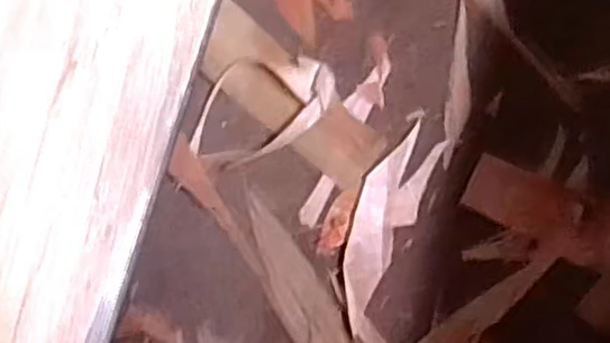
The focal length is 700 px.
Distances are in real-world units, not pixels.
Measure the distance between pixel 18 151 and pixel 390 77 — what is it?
835 millimetres

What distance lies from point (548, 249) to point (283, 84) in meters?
0.53

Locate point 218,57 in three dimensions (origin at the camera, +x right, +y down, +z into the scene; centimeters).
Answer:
(-15.2, -19.9, 124.2)

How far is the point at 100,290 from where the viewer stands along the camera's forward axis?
489 millimetres

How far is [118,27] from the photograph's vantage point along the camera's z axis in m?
0.51

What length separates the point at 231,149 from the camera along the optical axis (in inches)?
48.68

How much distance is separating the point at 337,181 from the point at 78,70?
752mm

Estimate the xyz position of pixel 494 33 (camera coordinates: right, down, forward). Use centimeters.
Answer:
(32.8, -23.7, 122.8)

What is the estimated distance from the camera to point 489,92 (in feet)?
3.98

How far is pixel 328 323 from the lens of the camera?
3.835ft

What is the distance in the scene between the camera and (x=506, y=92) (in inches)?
47.50

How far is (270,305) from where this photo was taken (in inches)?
46.85

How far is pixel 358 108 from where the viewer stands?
1.23 m

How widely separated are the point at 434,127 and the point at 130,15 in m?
0.79

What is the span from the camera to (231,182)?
1.23 meters

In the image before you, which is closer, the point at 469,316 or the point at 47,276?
the point at 47,276

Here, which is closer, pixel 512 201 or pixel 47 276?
pixel 47 276

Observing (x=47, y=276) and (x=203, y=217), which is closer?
(x=47, y=276)

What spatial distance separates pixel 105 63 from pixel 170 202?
742 mm

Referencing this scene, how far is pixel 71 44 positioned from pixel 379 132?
2.560ft

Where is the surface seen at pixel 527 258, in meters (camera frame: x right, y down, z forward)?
(0.370, 0.144, 1.163)
